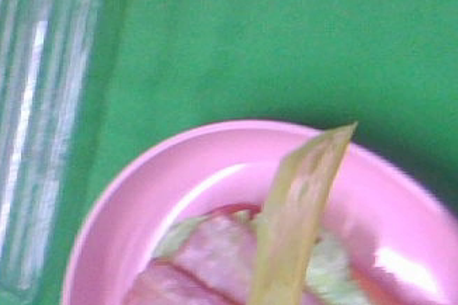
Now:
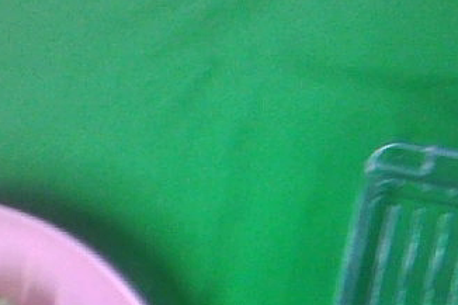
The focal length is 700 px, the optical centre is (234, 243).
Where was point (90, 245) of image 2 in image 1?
[428, 189]
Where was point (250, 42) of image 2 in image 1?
out of view
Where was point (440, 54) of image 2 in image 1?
out of view
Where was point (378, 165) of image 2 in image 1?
out of view
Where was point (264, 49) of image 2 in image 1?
out of view
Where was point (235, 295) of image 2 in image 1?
out of view
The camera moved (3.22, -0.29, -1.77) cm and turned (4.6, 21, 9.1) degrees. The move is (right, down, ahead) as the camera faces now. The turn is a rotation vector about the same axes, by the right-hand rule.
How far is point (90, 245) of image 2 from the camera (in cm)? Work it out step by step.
Match in image 1: (428, 189)
Lens distortion: small
With the camera's turn undone = (428, 189) rotated by (-4.6, -21, -9.1) degrees = (161, 238)
Shift in x = 161 - 90 = 71 px
Pixels from centre = 161 - 234 = -73 px
Depth = (focal length × move right - pixels from centre × move ahead) / shift = (700 × 3.22 - (-73) × (-1.77)) / 71 = (2254 - 129.21) / 71 = 2124.79 / 71 = 29.9 cm
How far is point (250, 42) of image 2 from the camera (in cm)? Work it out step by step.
Match in image 1: out of view, so can't triangulate
Estimated depth ≈ 29.1 cm
